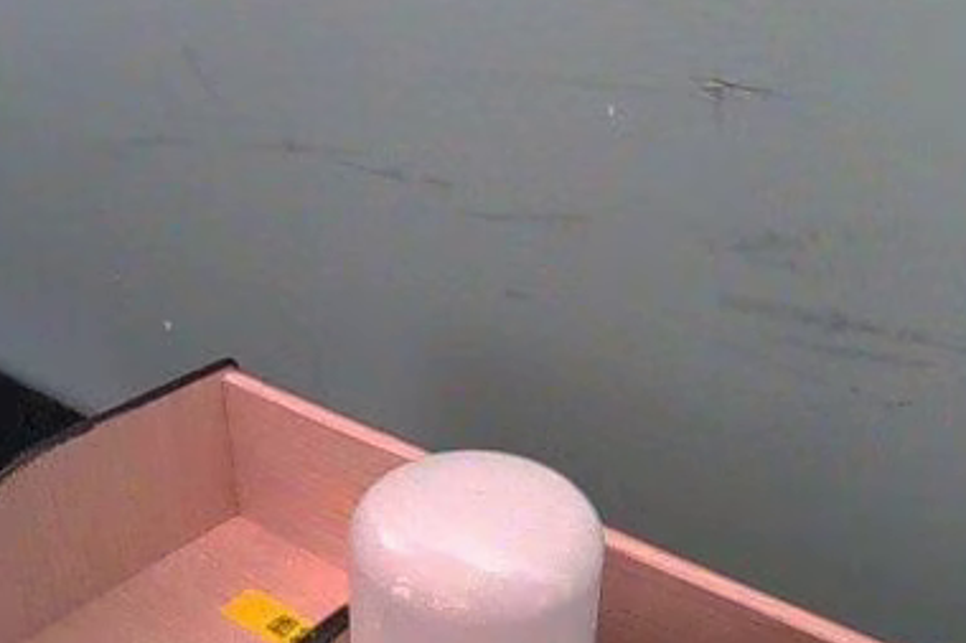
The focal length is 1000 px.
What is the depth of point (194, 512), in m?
0.326
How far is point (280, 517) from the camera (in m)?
0.326
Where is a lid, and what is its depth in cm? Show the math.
Pixel: (479, 552)
Edge pixels: (352, 594), (598, 594)
Size in the image = 598 − 352 = 246 px
Actual size ≈ 3.1 cm
Distance = focal length × actual size / size in the image = 1000 × 3.1 / 246 = 12.6 cm
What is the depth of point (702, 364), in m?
0.311
